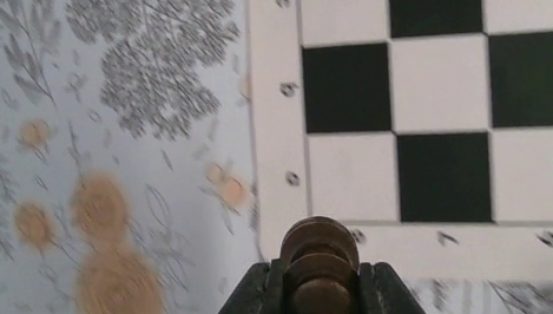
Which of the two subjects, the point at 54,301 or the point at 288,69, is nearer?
the point at 288,69

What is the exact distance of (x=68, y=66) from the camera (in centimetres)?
24.6

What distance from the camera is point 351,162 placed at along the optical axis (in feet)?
0.692

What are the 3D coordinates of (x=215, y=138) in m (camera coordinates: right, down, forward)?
(-0.027, -0.009, 0.228)

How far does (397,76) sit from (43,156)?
0.571ft

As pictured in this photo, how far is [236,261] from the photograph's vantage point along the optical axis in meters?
0.233

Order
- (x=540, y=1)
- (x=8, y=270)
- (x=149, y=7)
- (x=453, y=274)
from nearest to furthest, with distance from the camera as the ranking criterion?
(x=540, y=1) < (x=453, y=274) < (x=149, y=7) < (x=8, y=270)

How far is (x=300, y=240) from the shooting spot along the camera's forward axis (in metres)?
0.105

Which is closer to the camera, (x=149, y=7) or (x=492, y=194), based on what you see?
(x=492, y=194)

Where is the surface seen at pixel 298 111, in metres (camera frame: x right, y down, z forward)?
(0.010, -0.019, 0.215)

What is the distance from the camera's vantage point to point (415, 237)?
207 mm

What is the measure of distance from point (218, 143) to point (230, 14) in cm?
5.6

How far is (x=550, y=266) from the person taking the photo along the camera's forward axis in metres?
0.193

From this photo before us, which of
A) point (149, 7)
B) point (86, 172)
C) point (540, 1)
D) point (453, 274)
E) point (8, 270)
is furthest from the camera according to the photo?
point (8, 270)

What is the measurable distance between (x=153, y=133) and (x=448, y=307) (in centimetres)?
14.7

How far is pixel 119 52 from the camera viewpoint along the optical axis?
9.32 inches

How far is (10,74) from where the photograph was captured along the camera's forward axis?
0.256m

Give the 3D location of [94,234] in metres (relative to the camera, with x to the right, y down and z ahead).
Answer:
(-0.086, 0.036, 0.253)

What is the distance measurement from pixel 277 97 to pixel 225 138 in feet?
0.099

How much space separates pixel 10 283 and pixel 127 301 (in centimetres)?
6.7

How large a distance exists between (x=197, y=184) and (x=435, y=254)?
0.349ft

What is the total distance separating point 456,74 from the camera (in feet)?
0.635
